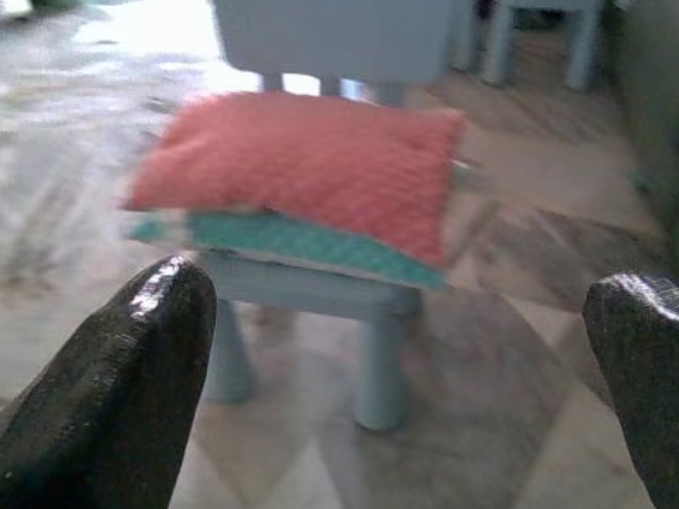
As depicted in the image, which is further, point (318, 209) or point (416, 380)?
point (416, 380)

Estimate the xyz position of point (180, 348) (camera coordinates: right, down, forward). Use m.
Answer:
(-0.023, 0.013, 0.084)

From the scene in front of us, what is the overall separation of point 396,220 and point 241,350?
391 mm

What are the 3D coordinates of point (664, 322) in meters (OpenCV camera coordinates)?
(0.045, 0.009, 0.078)

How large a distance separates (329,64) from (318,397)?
1.758 feet

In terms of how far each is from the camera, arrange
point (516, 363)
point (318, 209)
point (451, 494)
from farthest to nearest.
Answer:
point (516, 363)
point (451, 494)
point (318, 209)

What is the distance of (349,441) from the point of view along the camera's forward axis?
915 mm

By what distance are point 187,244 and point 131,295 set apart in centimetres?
72.5

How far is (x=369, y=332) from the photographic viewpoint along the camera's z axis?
797mm

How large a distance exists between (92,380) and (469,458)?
905mm

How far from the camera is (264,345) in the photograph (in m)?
1.07

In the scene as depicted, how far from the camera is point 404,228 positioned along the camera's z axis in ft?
2.23

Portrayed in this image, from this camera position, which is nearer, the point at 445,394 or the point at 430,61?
the point at 430,61

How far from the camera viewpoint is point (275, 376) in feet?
3.32

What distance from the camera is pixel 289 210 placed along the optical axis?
0.71 m

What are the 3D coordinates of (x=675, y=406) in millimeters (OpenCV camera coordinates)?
(45, 20, 76)

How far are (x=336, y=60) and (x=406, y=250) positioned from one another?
32.9 cm

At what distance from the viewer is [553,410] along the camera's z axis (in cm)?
94.0

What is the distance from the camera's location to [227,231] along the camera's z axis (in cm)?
77.6

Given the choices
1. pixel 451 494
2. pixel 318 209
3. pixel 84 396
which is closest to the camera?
pixel 84 396

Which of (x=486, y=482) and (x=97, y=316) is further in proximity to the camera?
(x=486, y=482)

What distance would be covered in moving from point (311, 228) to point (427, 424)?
1.314 feet

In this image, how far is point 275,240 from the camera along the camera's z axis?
0.77 meters
